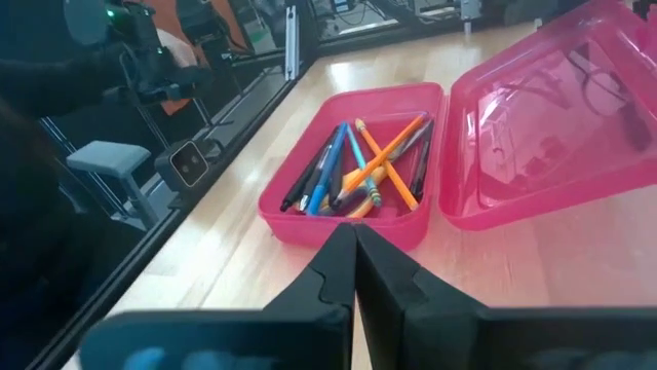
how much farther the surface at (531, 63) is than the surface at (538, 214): 12 cm
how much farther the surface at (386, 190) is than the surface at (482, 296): 9 cm
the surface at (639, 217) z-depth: 21 cm
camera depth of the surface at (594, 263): 20 cm
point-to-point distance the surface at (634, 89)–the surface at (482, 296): 15 cm
